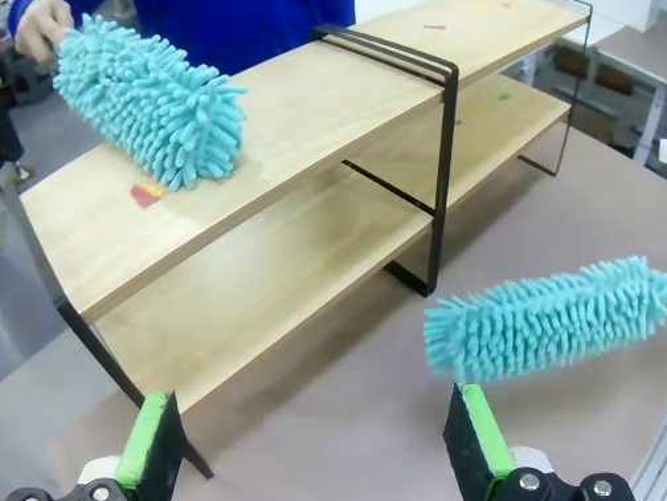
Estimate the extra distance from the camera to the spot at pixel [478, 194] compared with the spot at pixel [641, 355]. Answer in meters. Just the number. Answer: 0.26
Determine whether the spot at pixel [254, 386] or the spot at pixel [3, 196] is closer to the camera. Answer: spot at pixel [254, 386]
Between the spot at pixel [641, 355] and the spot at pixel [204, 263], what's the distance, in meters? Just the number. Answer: 0.63
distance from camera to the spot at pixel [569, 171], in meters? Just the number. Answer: 0.89
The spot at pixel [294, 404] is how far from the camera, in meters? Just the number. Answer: 0.61
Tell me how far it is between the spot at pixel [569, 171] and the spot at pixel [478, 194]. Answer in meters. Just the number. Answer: 0.22
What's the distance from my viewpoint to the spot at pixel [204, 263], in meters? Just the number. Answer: 0.57
